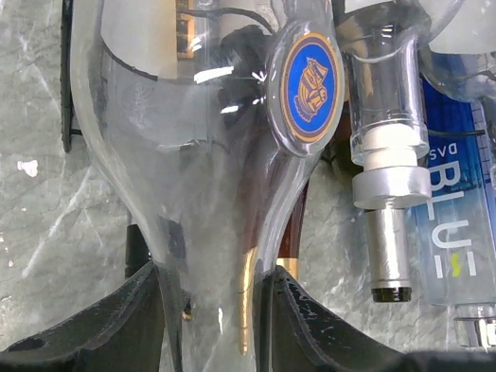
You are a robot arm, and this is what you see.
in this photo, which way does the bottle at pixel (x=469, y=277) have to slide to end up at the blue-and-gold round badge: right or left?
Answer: left
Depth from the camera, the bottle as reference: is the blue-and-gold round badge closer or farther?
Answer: closer
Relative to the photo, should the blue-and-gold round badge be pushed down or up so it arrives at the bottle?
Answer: down
